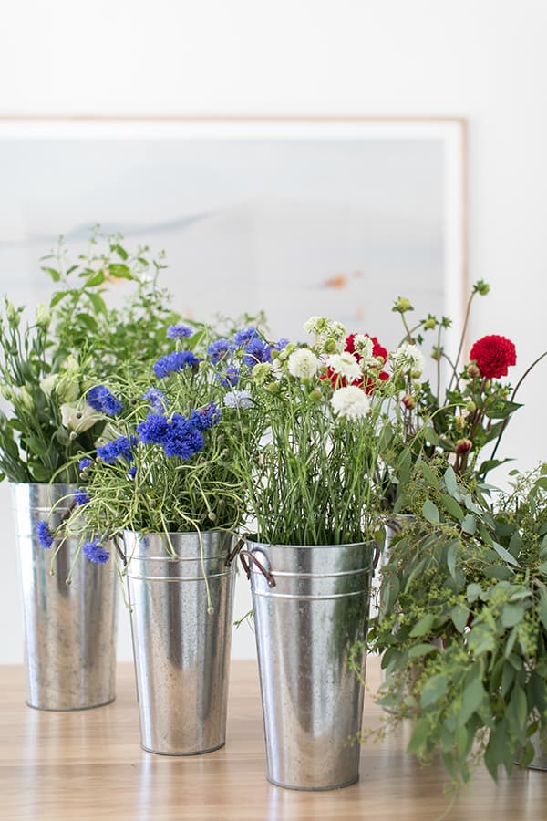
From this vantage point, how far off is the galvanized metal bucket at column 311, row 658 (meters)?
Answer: 1.817
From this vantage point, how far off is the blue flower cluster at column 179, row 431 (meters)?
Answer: 1.864
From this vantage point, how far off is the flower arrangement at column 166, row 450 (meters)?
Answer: 1.861
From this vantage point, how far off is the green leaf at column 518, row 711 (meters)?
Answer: 1.658
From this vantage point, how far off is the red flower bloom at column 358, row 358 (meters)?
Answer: 2.153
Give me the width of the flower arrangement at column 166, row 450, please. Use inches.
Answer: 9.9
